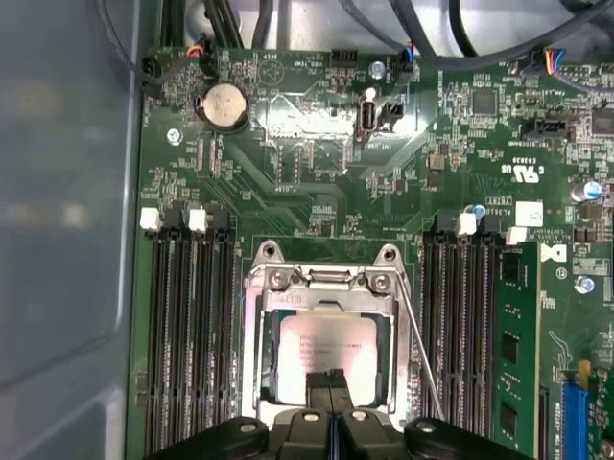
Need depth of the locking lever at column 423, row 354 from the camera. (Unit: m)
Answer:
About 0.173 meters
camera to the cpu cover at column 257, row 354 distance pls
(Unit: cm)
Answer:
About 17.2 centimeters
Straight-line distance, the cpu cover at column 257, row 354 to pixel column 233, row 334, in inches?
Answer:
About 0.5 inches
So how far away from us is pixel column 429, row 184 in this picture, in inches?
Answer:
About 7.0 inches
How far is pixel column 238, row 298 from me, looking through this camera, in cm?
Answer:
About 17.4 centimeters
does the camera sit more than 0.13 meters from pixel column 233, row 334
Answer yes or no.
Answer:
Yes
